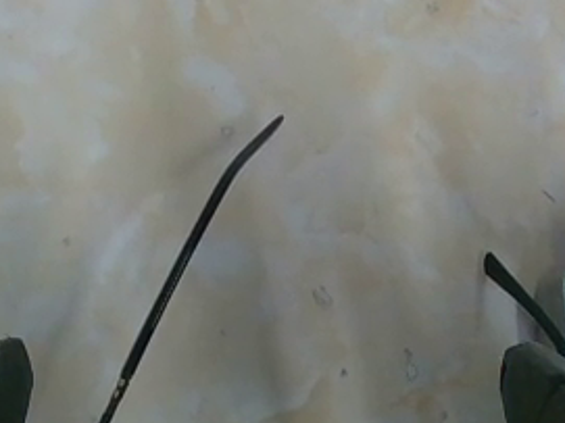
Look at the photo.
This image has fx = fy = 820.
**Given 23 inches, is the spot at pixel x=509, y=40 nearer the camera than that? Answer yes or no.**
Yes.

**Which one's nearer, the spot at pixel x=557, y=201 or the spot at pixel x=238, y=169?**
spot at pixel x=238, y=169

**Let me know the depth of the spot at pixel x=151, y=80. Report lengths in inches. Leave out the unit.**
10.1

**Where along the depth axis is the spot at pixel x=328, y=186, counting from the camera? Report lengths in inches. Leave out the unit.**
10.8

**Depth estimate for the spot at pixel x=322, y=169, please. Report lengths in inches. Leave out the unit.**
10.8

**Camera-to-spot at pixel x=136, y=238 range? Report lengths in inches. Leave out the unit.**
9.6

**Roughly how far is the spot at pixel x=328, y=186 from the spot at pixel x=557, y=201 in the actual scene? Report lengths in inches. Leave out the unit.**
3.8

